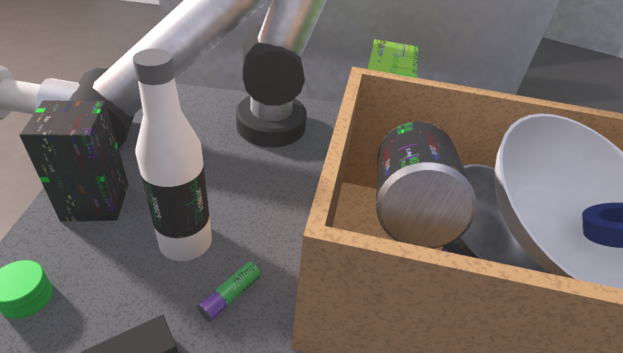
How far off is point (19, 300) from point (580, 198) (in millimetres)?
560

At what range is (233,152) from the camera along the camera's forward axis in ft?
2.04

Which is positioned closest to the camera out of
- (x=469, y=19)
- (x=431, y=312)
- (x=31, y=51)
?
(x=431, y=312)

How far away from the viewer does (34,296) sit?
404mm

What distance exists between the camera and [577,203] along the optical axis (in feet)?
1.44

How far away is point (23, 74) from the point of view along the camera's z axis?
191.3 cm

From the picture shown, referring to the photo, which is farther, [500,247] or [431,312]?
[500,247]

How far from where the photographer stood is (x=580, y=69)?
7.985 feet

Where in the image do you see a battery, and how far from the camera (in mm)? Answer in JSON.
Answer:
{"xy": [228, 291], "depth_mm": 428}

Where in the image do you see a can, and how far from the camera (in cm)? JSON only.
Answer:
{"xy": [422, 187], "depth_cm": 31.0}

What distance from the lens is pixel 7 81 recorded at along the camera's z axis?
0.56 meters

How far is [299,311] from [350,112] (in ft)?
0.63

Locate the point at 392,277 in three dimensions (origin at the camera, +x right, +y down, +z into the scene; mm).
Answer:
(59, 73, 306)

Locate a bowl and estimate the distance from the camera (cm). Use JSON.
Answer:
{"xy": [557, 194], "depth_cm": 44.1}

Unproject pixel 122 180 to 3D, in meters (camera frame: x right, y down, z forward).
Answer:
(-0.236, 0.005, 0.528)

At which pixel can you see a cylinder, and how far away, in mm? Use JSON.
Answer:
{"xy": [23, 289], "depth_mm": 399}

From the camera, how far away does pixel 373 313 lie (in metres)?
0.34

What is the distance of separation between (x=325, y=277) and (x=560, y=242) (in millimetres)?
245

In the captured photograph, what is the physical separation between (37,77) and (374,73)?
1958 mm

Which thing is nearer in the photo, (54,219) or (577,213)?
(577,213)

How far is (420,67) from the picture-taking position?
2.963ft
